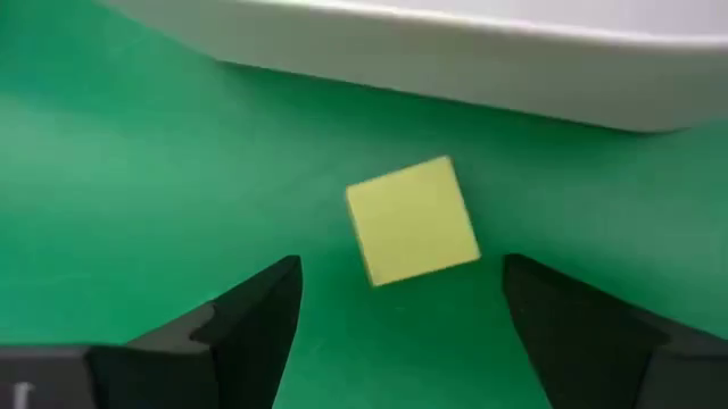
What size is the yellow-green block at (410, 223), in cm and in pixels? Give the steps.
True span ≈ 3.1 cm
Opposite edges: (358, 240), (464, 206)
Span in pixels = √((464 − 358)² + (240 − 206)²) = 111 px
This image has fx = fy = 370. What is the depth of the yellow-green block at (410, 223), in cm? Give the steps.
Depth = focal length × true span / span in pixels = 370 × 3.1 / 111 = 10.3 cm
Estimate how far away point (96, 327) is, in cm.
14.7
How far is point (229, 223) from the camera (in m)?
0.134
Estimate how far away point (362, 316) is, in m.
0.122
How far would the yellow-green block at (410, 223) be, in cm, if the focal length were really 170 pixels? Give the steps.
Depth = focal length × true span / span in pixels = 170 × 3.1 / 111 = 4.7 cm
